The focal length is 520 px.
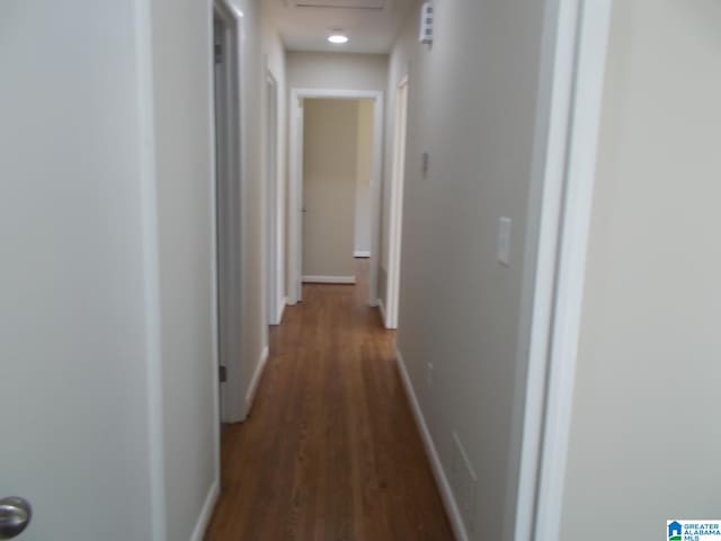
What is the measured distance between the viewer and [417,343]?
315cm

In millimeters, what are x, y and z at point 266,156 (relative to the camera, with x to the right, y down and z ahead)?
(-742, -902, 4109)

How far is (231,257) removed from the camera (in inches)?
110

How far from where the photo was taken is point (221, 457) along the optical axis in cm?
263

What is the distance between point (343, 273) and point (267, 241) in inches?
93.0

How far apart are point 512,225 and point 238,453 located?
6.26 feet

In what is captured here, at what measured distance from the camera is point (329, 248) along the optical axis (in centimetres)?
675

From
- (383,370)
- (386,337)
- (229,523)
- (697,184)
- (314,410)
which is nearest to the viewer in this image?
(697,184)

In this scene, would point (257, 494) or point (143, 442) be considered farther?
point (257, 494)

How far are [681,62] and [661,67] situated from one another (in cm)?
4

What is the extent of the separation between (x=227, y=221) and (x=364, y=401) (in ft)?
4.79

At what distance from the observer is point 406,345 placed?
365 cm

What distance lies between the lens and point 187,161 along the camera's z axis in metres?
1.74

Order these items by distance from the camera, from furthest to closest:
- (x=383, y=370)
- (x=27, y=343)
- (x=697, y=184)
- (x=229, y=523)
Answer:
(x=383, y=370) → (x=229, y=523) → (x=697, y=184) → (x=27, y=343)

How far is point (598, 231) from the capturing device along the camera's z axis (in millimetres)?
1137

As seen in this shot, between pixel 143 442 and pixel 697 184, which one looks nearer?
pixel 697 184

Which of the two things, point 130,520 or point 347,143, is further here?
point 347,143

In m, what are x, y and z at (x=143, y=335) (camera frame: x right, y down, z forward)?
(-0.57, 0.17, 1.37)

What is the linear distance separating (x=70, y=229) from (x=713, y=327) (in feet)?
4.46

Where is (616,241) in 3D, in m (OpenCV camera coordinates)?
(0.56, -0.06, 1.15)

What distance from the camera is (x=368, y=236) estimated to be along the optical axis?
9172 millimetres

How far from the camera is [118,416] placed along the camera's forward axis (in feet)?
3.94

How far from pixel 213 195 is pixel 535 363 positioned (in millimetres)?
1471
